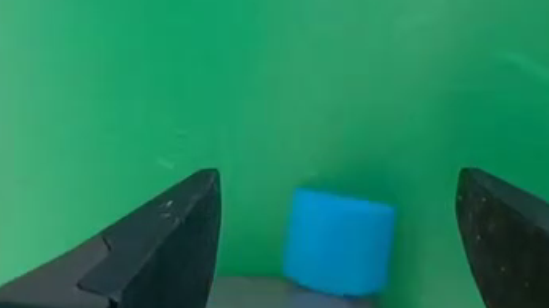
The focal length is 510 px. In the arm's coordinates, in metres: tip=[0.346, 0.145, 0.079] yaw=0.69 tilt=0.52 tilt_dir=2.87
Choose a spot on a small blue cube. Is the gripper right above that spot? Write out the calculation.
Small blue cube: pixel (339, 240)
Spot straight below the gripper: (395, 178)
Offset right in the picture ≈ -0.017 m
Offset up in the picture ≈ -0.020 m
Picture right, in the arm's axes = (cos(yaw), sin(yaw)) = (cos(0.69), sin(0.69)) = (0.771, 0.637)
Picture up, in the arm's axes = (-sin(yaw), cos(yaw)) = (-0.637, 0.771)
Move = offset right × picture right + offset up × picture up = -0.017 × (0.771, 0.637) + (-0.020) × (-0.637, 0.771) = (0.000, -0.026) m
Target = tip + move = (0.346, 0.145) + (0.000, -0.026) = (0.346, 0.119) m
Distance to move = √(0.000² + (-0.026)²) = 0.026 m
Lined up (within 0.02 m)? 0.026 ≥ 0.02, so no
